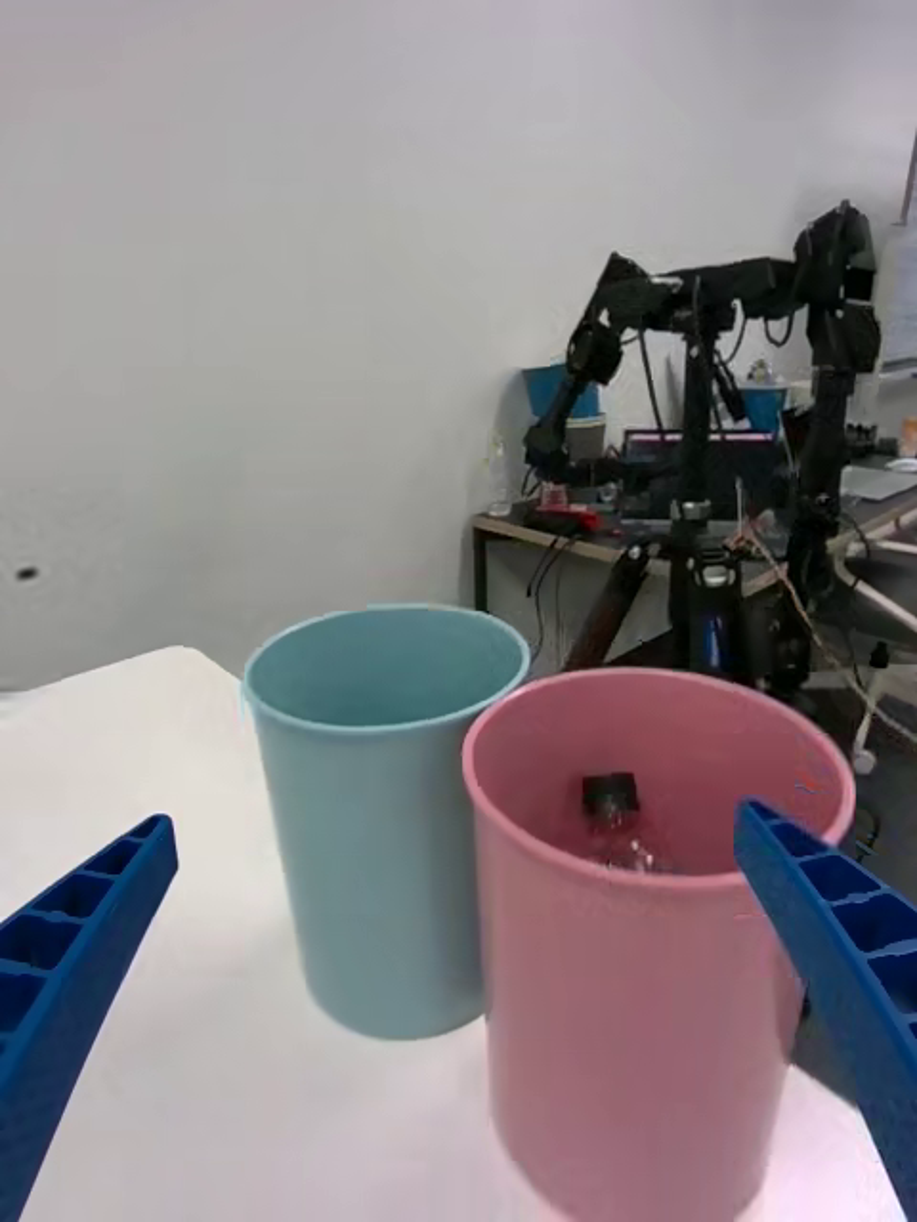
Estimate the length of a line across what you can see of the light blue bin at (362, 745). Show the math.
Actual size: about 26.3 cm
Edges: (339, 1020), (395, 605)
Size in pixels = sqrt((395 - 339)^2 + (1020 - 605)^2) = 419 px
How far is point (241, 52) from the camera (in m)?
1.329
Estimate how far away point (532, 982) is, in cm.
31.4
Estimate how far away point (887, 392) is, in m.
3.106
